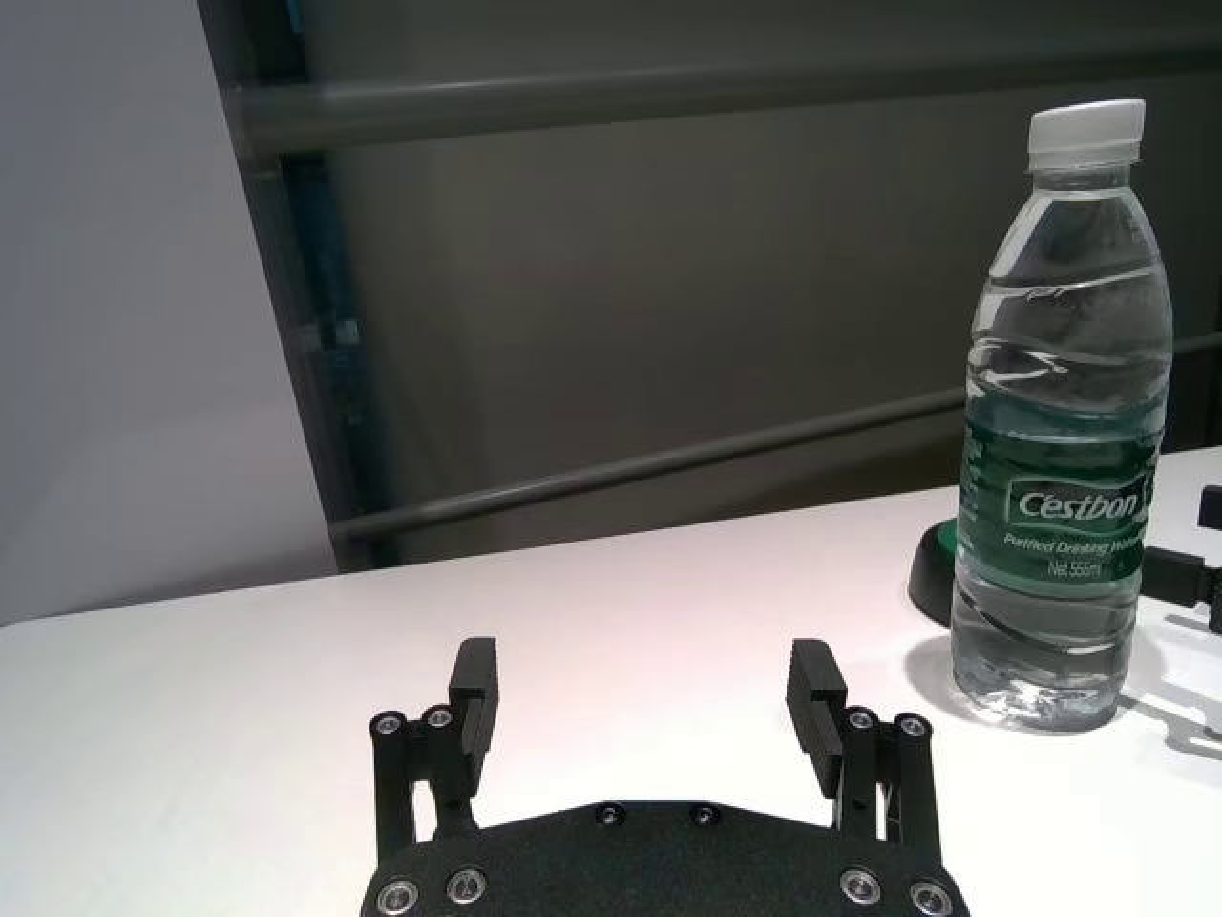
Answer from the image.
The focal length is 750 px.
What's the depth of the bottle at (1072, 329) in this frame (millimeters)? It's roughly 245 mm from the lens.
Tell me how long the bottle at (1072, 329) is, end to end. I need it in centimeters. Roughly 22.6 cm.
